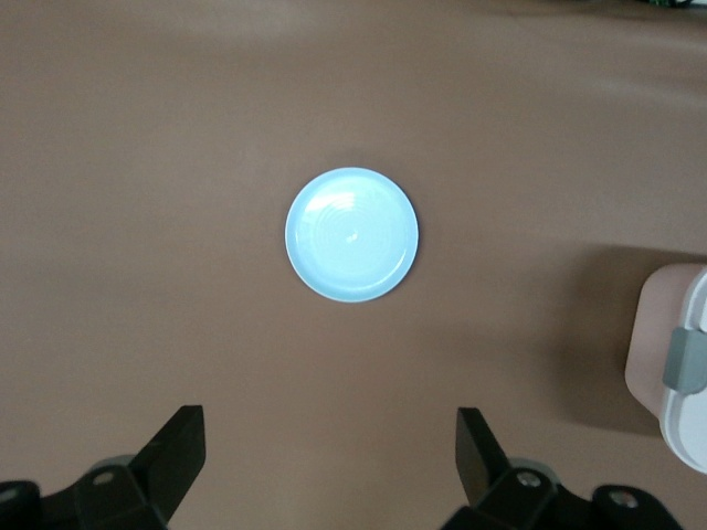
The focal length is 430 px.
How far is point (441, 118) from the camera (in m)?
0.582
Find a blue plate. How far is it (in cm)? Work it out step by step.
Position in the image: (350, 234)
Endpoints: (284, 235), (418, 235)
Size in the image = 418 − 284 = 134 px
Actual size ≈ 18.7 cm
Distance = focal length × actual size / size in the image = 430 × 18.7 / 134 = 60.0 cm
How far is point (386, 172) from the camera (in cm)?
59.7
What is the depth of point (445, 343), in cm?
61.2
